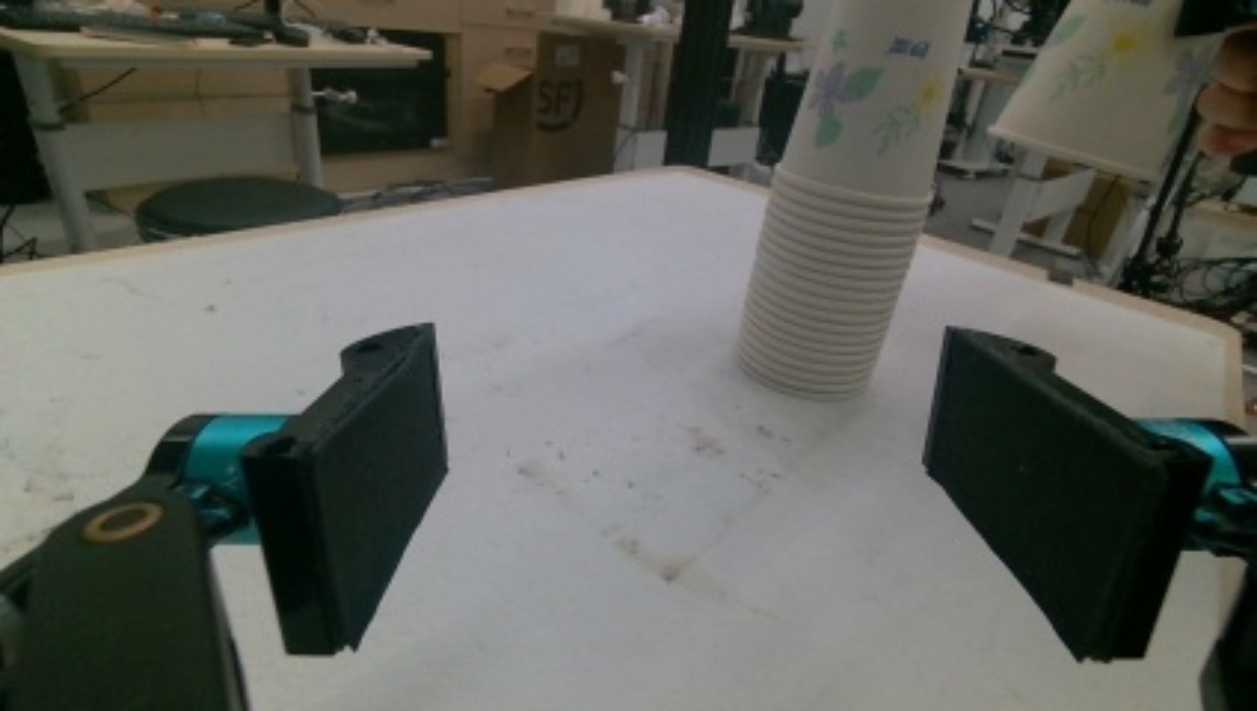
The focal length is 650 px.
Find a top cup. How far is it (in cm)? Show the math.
Pixel: (867, 134)
Endpoints: (812, 73), (948, 105)
Apparent size = sqrt((948 - 812)^2 + (105 - 73)^2) = 140 px
Actual size: about 5.6 cm
Distance = focal length * actual size / apparent size = 650 * 5.6 / 140 = 26.0 cm
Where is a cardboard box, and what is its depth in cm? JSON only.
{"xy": [555, 96], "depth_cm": 251.4}
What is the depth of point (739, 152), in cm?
275.4
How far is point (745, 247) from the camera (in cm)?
51.1
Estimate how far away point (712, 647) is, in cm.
18.5
